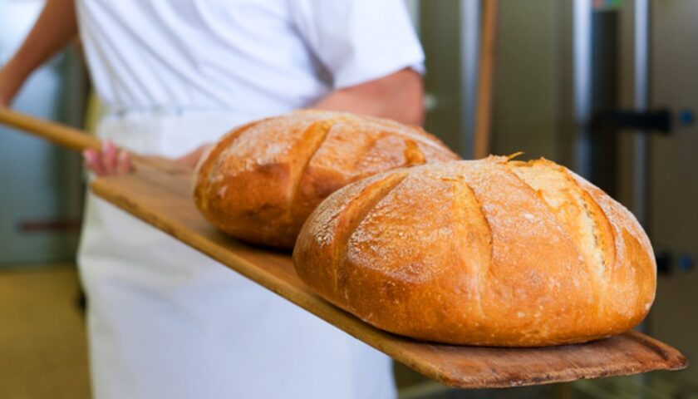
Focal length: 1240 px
What's the biggest dimension of the loaf of bread near column 480, row 253? Report lengths in cm. Round it. -> roughly 29 cm
What's the distance to the loaf of bread near column 480, row 253 from the camera position? Report lengths in cm. Round it. -> roughly 100 cm
